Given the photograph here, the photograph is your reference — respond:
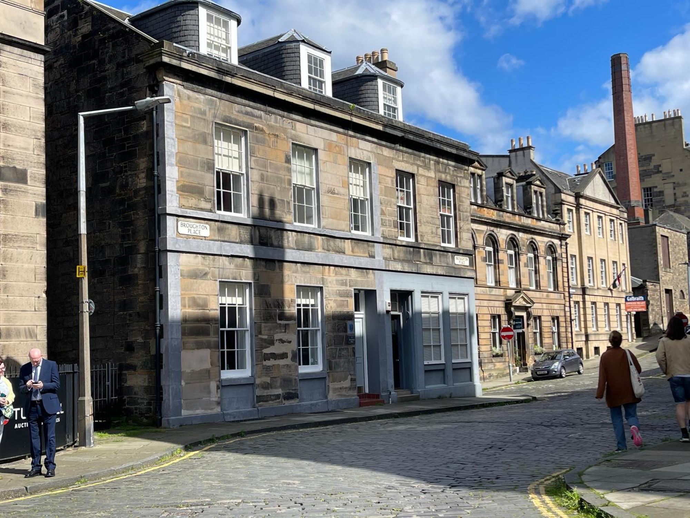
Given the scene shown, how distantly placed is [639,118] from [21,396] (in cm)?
7157

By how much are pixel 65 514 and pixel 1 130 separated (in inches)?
361

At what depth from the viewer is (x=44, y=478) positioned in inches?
447

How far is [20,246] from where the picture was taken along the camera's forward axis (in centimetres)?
1558

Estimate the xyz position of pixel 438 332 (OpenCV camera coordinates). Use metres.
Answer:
(3.16, 2.48, 27.44)

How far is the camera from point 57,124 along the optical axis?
2195 cm

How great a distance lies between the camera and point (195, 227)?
19312mm

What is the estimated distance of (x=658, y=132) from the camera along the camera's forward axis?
238 feet

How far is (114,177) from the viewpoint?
20.0 m

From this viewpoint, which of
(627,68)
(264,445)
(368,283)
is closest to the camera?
(264,445)

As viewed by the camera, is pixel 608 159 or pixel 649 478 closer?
pixel 649 478

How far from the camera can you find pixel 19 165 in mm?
15781

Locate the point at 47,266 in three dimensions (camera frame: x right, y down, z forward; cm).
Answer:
(-792, 19, 2153)

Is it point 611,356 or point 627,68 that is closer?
point 611,356

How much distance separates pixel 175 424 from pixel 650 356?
4214cm

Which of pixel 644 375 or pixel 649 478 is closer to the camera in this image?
pixel 649 478

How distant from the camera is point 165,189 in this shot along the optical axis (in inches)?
736

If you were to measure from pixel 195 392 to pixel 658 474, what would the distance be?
1173 centimetres

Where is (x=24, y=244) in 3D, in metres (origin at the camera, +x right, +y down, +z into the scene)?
(-6.20, -0.28, 15.65)

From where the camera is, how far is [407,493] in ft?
30.9

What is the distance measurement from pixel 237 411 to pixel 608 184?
46900 mm

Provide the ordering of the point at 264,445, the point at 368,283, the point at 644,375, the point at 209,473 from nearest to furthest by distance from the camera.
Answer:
the point at 209,473 < the point at 264,445 < the point at 368,283 < the point at 644,375

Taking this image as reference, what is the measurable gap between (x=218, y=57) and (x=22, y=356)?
1000 centimetres
